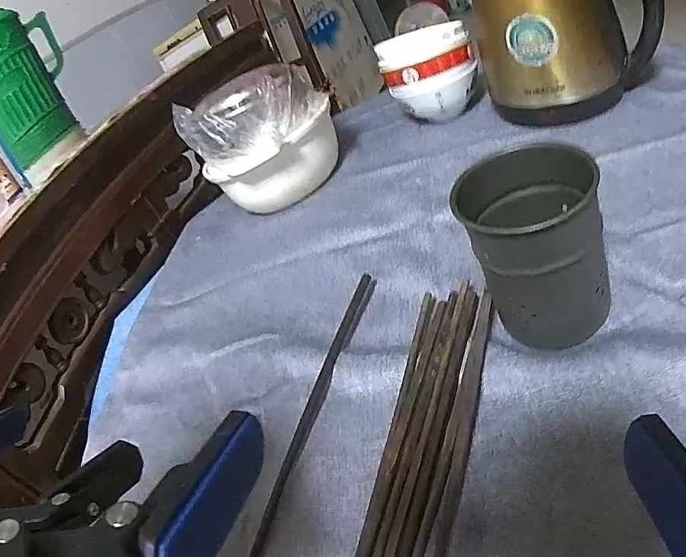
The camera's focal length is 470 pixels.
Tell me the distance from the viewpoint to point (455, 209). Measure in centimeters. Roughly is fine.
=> 23cm
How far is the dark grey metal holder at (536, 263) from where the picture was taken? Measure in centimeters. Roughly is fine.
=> 21cm
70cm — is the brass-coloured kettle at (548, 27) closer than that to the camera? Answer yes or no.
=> yes
